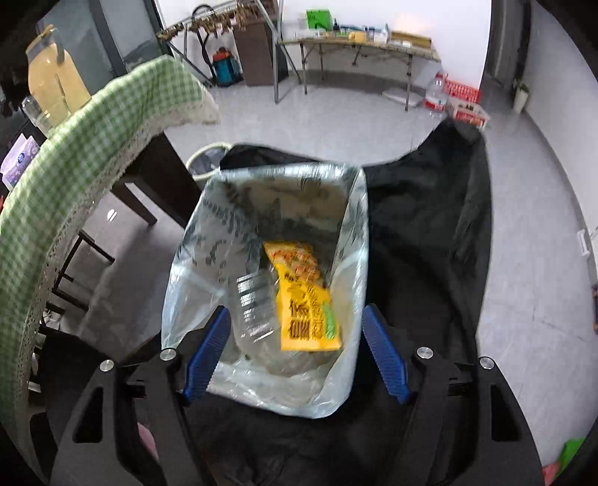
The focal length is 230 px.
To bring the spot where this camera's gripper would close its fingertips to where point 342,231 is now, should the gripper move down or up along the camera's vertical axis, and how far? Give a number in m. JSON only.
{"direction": "up", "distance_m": 0.054}

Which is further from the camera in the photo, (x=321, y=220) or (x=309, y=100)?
(x=309, y=100)

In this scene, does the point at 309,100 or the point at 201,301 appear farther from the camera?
the point at 309,100

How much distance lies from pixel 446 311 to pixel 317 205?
206 millimetres

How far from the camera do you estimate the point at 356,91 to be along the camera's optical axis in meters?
1.509

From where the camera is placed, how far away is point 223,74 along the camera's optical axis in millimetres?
1866

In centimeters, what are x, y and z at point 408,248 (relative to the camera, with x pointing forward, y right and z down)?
(27.0, 14.1, 0.0)

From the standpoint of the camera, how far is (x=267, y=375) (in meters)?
0.208

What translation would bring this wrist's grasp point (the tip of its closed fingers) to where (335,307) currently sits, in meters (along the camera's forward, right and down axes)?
(0.102, 0.038, 0.024)

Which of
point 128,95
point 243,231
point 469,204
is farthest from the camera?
point 243,231

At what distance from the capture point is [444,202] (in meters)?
0.233

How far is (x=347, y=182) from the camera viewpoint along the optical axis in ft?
0.800

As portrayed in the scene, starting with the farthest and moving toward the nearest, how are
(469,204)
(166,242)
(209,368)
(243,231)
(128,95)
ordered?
(166,242)
(243,231)
(128,95)
(469,204)
(209,368)

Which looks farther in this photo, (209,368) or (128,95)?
(128,95)

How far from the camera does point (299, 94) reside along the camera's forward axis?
1.569 metres

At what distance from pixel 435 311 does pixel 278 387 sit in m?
0.190

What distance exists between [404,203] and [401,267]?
0.297ft

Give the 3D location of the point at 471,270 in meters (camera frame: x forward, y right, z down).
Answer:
(0.151, 0.144, 0.018)

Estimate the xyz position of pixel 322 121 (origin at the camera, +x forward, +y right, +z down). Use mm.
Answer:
(1304, 156, -805)

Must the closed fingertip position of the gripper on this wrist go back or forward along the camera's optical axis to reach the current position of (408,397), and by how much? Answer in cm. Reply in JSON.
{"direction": "back", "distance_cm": 7.2}

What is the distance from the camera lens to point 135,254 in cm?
96.8

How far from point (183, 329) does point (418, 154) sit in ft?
1.231

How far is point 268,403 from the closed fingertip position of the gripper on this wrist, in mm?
115

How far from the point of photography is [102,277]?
0.922 metres

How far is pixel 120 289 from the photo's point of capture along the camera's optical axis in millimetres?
877

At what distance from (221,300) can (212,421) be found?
17.9 centimetres

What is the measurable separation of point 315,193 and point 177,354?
0.235m
